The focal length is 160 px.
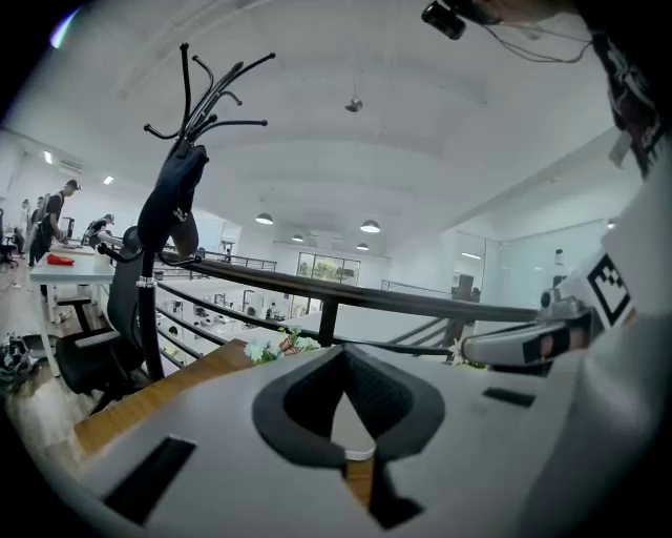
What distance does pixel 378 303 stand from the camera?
59.0 centimetres

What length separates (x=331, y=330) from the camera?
0.620 m

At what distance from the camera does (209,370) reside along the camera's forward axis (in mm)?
328

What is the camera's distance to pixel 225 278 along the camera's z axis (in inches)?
25.89
